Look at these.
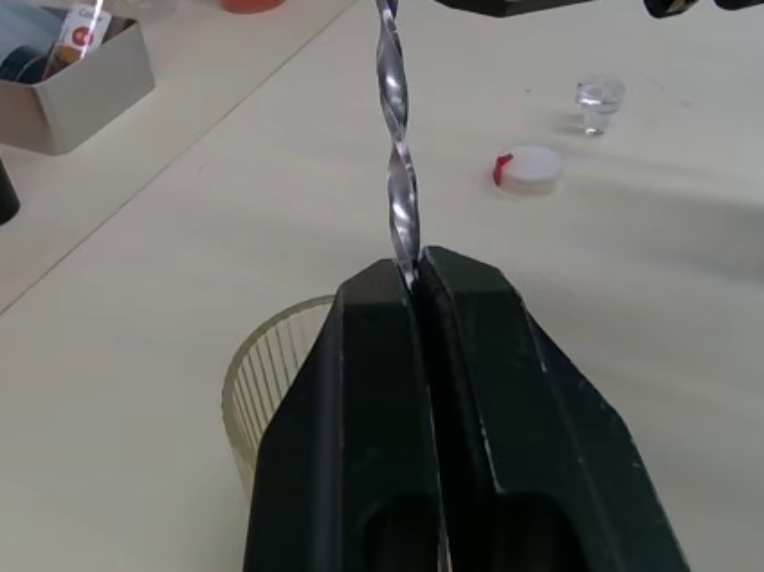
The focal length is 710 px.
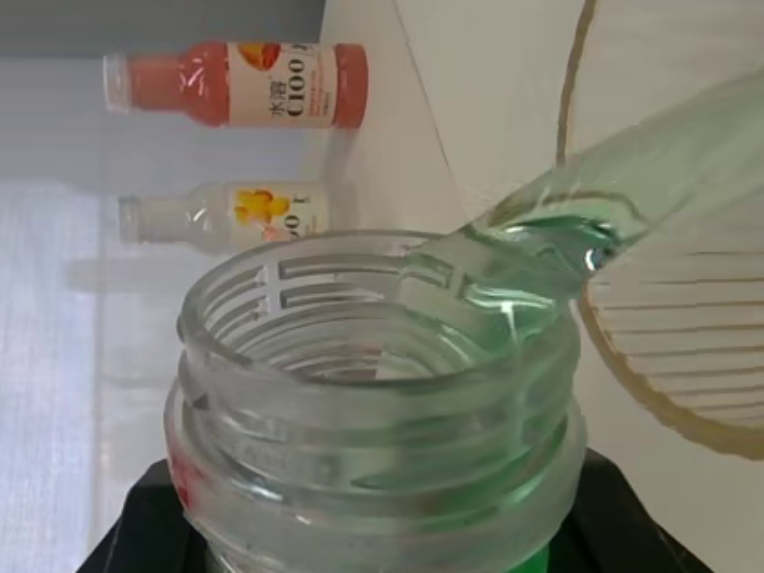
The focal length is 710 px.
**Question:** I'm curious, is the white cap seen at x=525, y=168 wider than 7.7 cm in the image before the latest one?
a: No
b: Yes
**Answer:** a

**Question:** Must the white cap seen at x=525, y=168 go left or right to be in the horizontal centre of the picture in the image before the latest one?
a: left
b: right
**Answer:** a

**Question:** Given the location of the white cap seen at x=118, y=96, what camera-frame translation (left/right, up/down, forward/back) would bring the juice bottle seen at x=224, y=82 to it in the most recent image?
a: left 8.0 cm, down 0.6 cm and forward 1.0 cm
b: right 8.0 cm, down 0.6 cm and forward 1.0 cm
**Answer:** a

